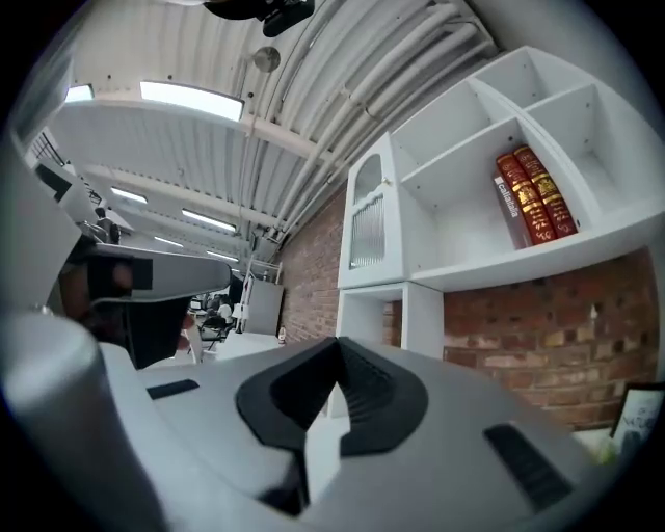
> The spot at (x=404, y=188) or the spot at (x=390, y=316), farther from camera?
Probably the spot at (x=390, y=316).
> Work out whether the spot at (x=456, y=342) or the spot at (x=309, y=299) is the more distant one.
It's the spot at (x=309, y=299).
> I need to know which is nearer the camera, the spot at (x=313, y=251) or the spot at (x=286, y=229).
The spot at (x=313, y=251), I think.
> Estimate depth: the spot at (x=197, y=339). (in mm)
Somewhere near 1125 mm.
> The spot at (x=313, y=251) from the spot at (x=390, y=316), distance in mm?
Best guess: 1311 mm.
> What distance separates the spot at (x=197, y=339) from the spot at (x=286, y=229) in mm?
Roughly 2082 mm.
